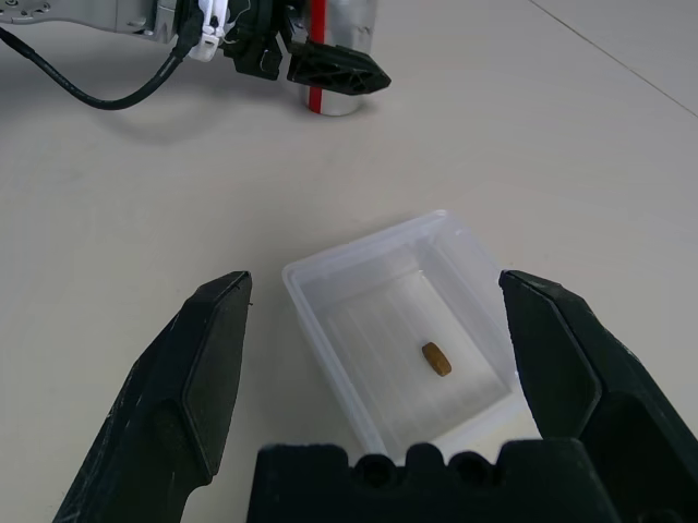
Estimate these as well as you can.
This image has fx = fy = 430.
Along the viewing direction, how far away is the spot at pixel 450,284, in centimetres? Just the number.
27.6
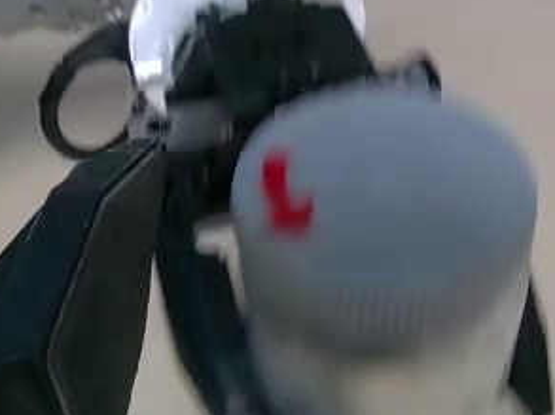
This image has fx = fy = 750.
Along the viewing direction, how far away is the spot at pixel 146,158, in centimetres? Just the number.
11.6
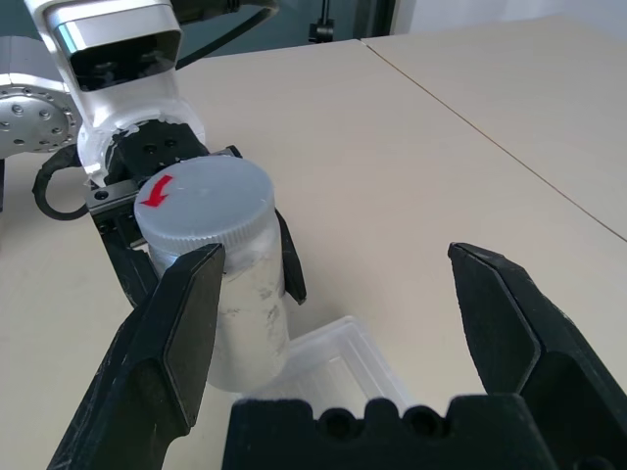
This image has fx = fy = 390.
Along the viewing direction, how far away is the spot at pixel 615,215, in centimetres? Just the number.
45.6
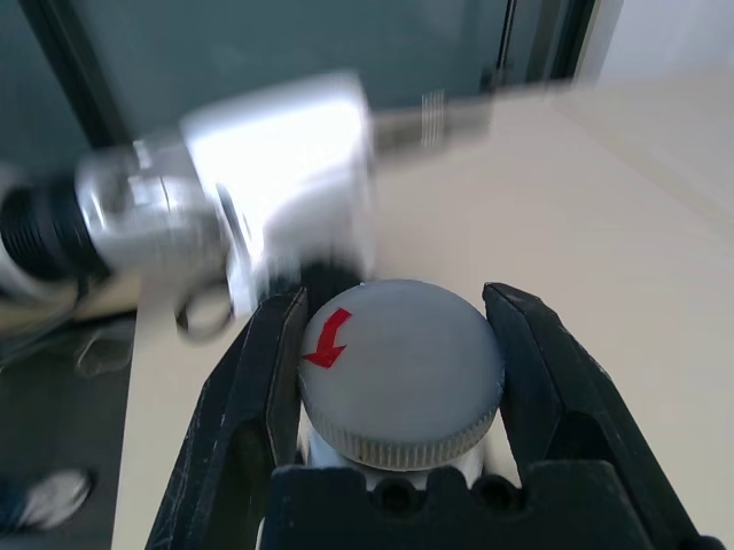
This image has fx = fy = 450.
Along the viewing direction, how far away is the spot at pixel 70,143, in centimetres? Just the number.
136.0
